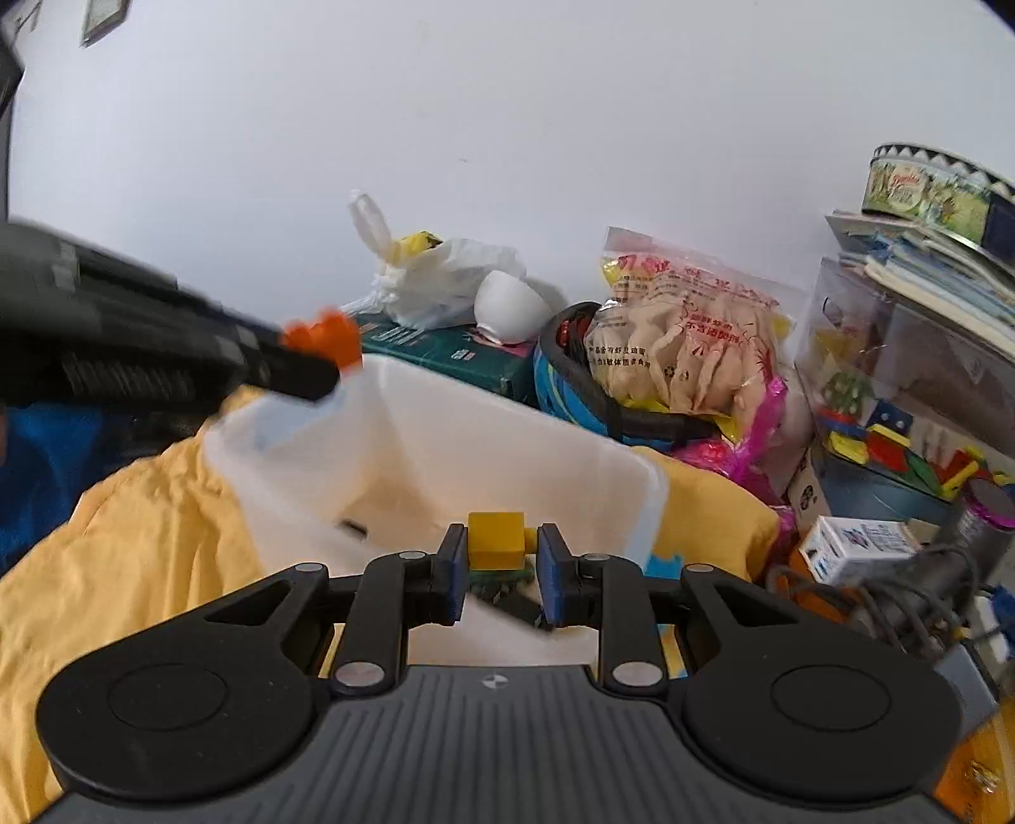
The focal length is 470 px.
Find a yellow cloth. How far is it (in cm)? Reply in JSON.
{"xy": [114, 539], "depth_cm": 30.0}
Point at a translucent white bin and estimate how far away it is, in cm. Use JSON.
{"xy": [444, 444], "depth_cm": 38.2}
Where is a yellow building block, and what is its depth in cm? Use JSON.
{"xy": [495, 539], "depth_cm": 13.7}
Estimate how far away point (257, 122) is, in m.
0.615
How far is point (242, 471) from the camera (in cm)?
24.0
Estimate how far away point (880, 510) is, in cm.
33.9
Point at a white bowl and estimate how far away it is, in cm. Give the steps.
Position in the image: (510, 310)
Edges: (486, 336), (527, 285)
Span in pixels = √((527 - 486)² + (336 - 285)²) = 65 px
Real span ≈ 8.1 cm
Distance from the camera = focal length × real span / span in pixels = 470 × 8.1 / 65 = 58.6 cm
